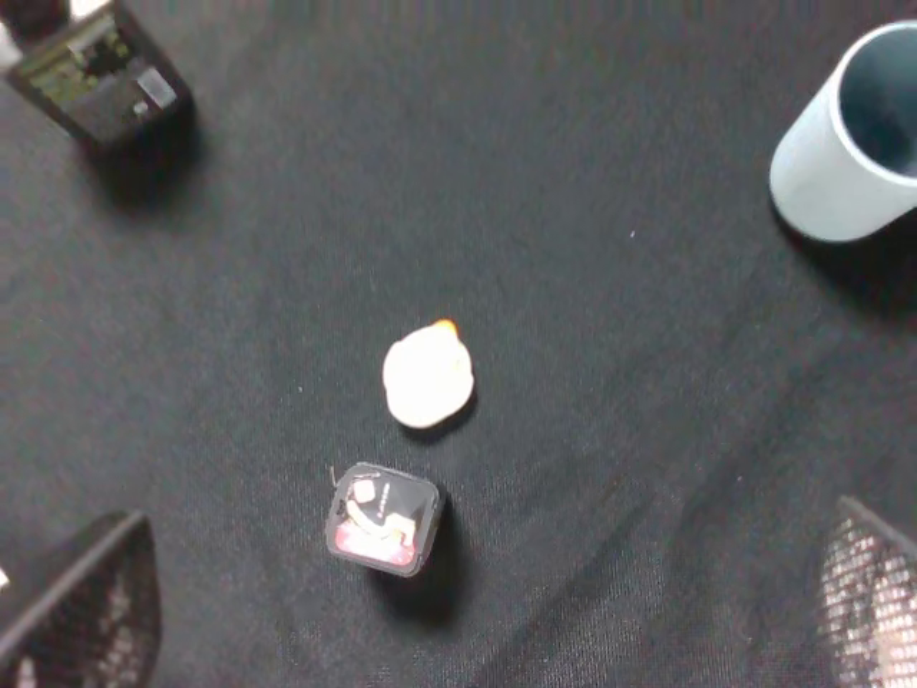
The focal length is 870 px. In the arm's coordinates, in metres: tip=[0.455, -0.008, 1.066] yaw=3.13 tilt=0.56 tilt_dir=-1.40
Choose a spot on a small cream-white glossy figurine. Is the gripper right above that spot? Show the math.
Small cream-white glossy figurine: at (427, 379)
Spot straight below the gripper: (515, 505)
Error right in the image ≈ -0.043 m
Error up in the image ≈ 0.064 m
Image right, in the arm's axes = (cos(yaw), sin(yaw)) = (cos(3.13), sin(3.13)) = (-1.000, 0.012)
Image up, in the arm's axes = (-sin(yaw), cos(yaw)) = (-0.012, -1.000)
Move = error right * image right + error up * image up = -0.043 * (-1.000, 0.012) + 0.064 * (-0.012, -1.000) = (0.042, -0.065) m
New position = tip + move = (0.455, -0.008) + (0.042, -0.065) = (0.497, -0.073) m
Length of the move = sqrt(0.042^2 + (-0.065)^2) = 0.077 m
Lined up (within 0.02 m)? 0.077 >= 0.02, so no
